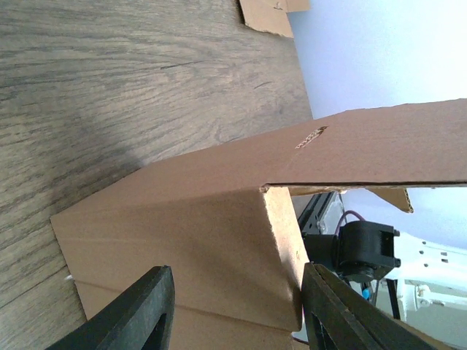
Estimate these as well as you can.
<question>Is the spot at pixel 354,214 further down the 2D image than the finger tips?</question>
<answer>no</answer>
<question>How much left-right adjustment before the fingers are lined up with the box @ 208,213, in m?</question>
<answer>0.011 meters to the left</answer>
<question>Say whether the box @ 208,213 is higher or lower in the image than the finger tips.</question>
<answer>higher</answer>
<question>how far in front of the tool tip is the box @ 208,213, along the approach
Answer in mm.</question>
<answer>~14 millimeters</answer>
